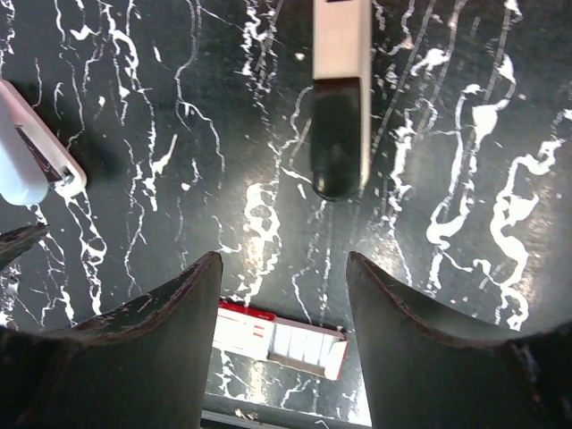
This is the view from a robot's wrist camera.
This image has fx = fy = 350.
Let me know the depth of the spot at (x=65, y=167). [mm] About 282 millimeters
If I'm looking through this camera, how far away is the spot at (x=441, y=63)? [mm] About 210 millimeters
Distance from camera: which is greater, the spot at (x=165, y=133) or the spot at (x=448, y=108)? The spot at (x=165, y=133)
